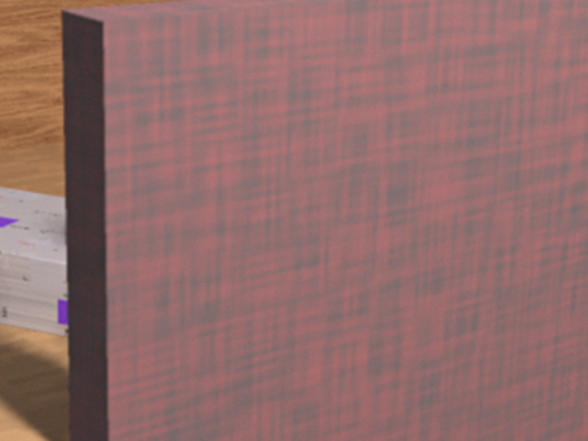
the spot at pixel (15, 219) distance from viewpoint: 1252 millimeters.
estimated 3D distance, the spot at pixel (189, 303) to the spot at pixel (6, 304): 777 millimeters.
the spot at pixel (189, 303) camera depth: 430 millimeters.
